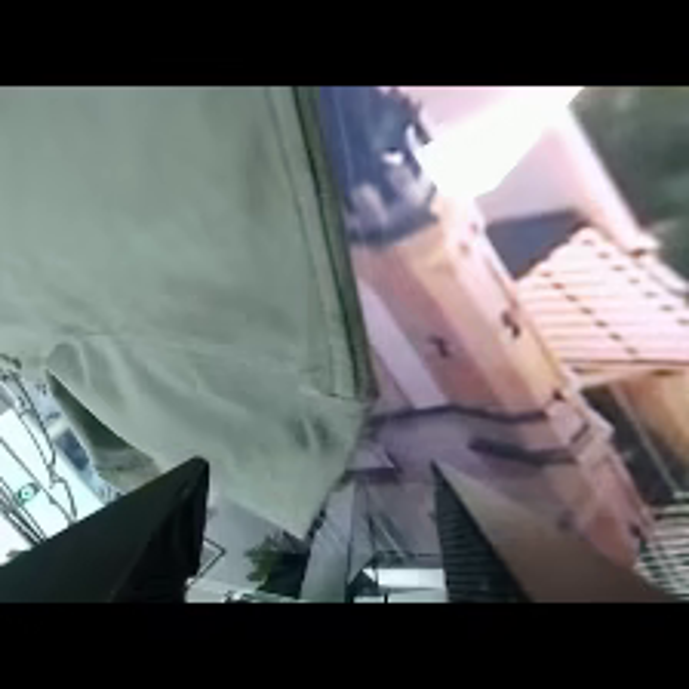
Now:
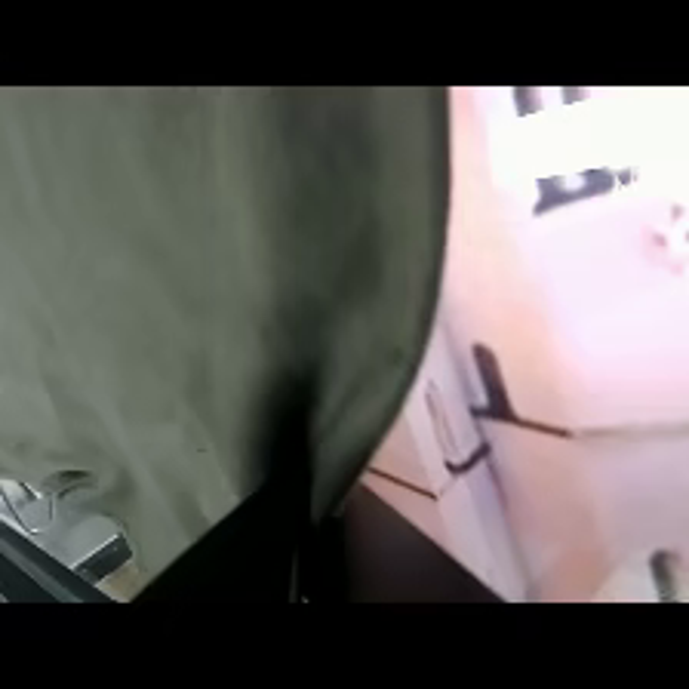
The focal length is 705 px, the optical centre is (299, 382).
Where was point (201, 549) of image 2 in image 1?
on the gripper
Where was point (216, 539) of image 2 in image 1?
on the gripper
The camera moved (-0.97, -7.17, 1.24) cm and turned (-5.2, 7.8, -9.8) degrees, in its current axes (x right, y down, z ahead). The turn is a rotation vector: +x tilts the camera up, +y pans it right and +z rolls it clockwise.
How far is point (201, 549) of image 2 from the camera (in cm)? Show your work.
Match in image 1: it moves with the camera, so can't triangulate
Depth by eye ≈ 13.5 cm
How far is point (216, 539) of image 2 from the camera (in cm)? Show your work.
Match in image 1: it moves with the camera, so can't triangulate
Depth by eye ≈ 14.2 cm
